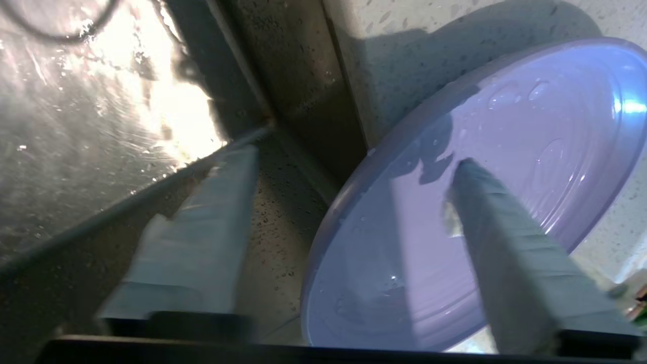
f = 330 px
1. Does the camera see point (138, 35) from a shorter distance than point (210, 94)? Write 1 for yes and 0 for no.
1
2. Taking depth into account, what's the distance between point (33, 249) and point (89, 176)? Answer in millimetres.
102 millimetres
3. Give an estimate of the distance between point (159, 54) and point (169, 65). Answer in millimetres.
12 millimetres
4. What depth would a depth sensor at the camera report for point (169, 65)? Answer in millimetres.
298 millimetres
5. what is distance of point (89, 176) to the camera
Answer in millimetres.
317 millimetres
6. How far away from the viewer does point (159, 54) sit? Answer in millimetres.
290 millimetres
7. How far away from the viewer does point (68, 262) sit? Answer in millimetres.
327 millimetres
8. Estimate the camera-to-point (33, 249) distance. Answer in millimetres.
330 millimetres
